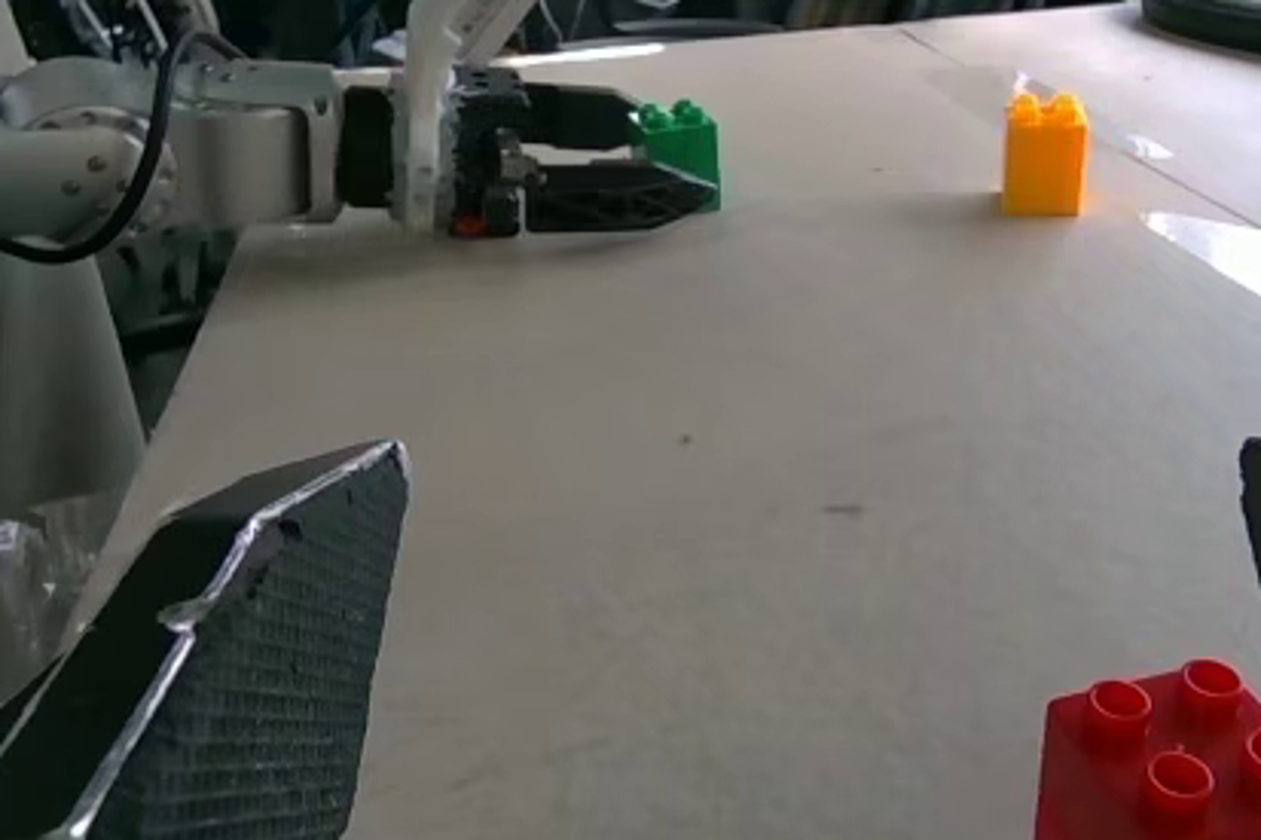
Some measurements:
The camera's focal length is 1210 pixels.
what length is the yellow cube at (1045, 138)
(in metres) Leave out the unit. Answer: 0.045
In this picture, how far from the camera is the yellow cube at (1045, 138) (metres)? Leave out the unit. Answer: 0.462
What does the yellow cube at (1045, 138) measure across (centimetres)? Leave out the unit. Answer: 3.0
